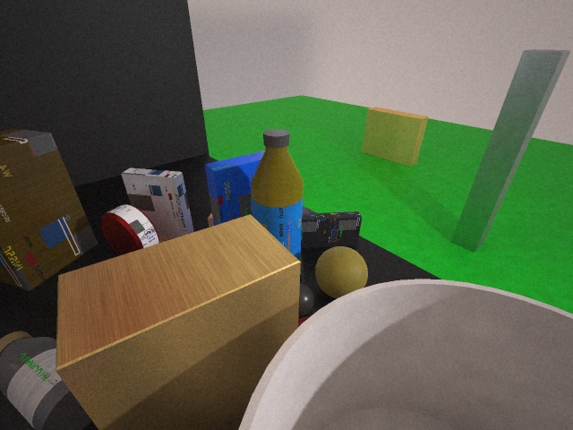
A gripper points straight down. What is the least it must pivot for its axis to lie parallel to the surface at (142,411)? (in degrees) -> 0°.
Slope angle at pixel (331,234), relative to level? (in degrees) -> 90°.
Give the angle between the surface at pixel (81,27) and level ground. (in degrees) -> 90°.
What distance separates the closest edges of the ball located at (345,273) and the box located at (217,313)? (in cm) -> 10 cm.
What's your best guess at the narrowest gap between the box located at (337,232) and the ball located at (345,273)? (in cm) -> 6 cm.
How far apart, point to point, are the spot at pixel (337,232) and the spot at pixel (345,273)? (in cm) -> 12 cm.
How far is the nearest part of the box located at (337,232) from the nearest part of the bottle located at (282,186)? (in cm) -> 2 cm.
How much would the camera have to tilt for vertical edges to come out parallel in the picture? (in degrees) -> 32°.
